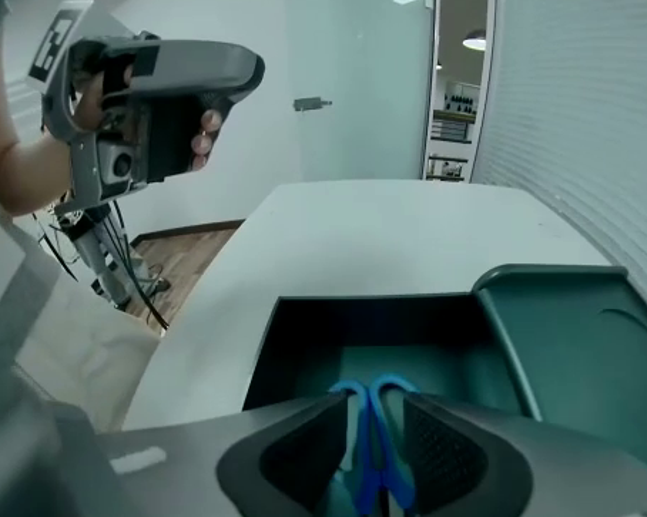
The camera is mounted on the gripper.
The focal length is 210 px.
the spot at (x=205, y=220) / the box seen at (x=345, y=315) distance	2.397 meters
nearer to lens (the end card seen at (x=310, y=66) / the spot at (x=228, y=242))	not in the image
